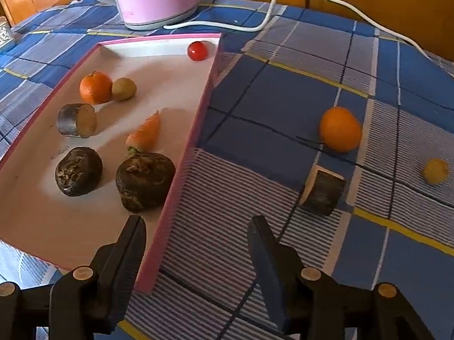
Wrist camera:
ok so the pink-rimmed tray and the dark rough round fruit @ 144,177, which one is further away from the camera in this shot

the pink-rimmed tray

